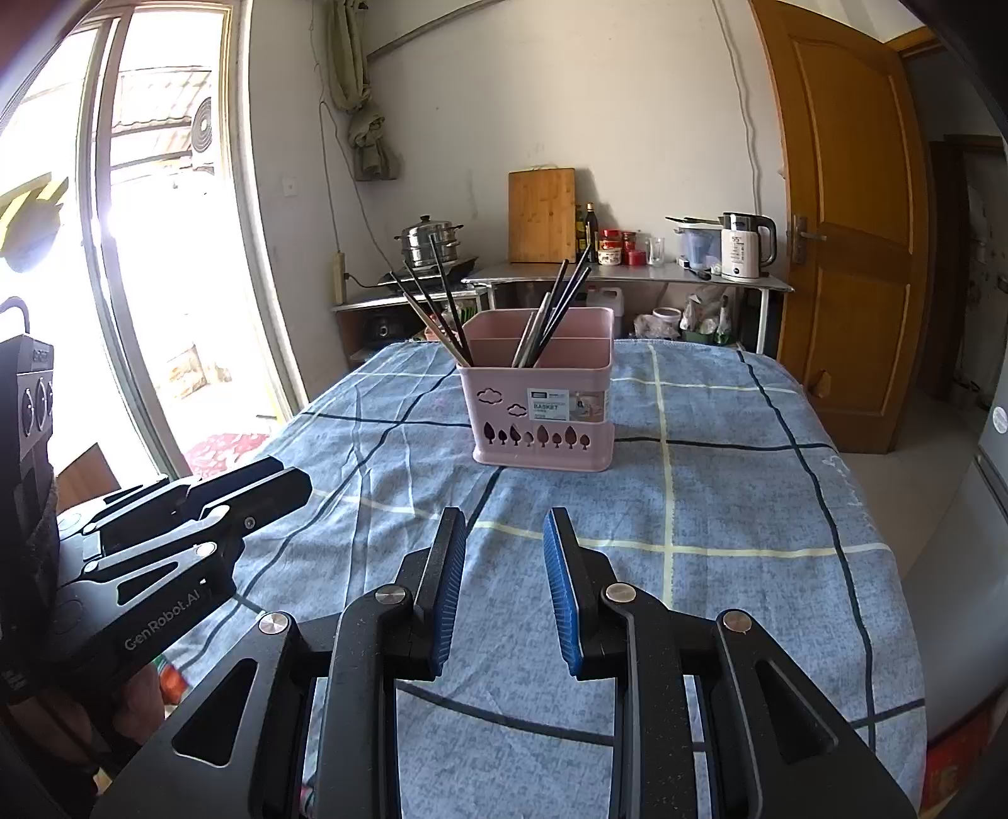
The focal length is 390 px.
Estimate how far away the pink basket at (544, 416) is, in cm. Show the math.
True size ≈ 13.9 cm
Edge pixels: (464, 391), (609, 389)
Size in the image = √((609 - 464)² + (391 - 389)²) = 145 px
Distance = focal length × true size / size in the image = 390 × 13.9 / 145 = 37.4 cm
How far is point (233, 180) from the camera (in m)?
1.009
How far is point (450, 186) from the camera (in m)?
1.612
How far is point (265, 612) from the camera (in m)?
0.251
